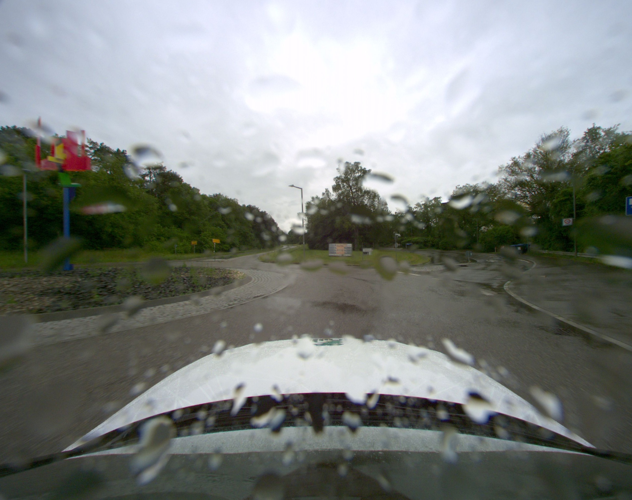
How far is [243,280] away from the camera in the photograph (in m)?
11.1

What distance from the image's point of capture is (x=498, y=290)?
862 centimetres

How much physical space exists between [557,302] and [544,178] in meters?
28.6

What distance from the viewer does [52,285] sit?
768 centimetres

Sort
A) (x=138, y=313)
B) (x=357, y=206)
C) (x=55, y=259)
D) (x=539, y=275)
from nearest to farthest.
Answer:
1. (x=138, y=313)
2. (x=539, y=275)
3. (x=55, y=259)
4. (x=357, y=206)

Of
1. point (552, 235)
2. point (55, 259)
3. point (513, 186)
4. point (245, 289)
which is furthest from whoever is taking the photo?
point (513, 186)

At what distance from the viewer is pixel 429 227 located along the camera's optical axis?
75.0 m

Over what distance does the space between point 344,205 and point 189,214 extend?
38002 millimetres

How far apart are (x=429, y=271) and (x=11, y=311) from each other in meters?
16.5

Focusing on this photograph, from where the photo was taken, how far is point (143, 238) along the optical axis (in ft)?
130

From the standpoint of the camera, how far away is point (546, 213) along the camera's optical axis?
92.1ft

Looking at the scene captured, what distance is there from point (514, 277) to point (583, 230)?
19152 millimetres

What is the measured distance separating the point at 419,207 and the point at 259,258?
200ft

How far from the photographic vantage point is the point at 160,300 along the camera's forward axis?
6787 mm

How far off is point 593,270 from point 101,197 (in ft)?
132

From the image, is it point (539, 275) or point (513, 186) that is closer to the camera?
point (539, 275)

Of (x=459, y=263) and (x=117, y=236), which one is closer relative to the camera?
(x=459, y=263)

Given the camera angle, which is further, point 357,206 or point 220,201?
point 220,201

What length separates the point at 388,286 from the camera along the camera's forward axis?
389 inches

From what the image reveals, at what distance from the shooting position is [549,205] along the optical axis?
2801 centimetres

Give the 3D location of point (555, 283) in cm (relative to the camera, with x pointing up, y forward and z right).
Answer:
(-129, 891, 885)

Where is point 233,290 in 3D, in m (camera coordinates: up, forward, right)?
(-1.57, 8.99, -3.32)

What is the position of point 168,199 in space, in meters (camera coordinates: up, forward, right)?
(10.08, 49.55, -31.86)
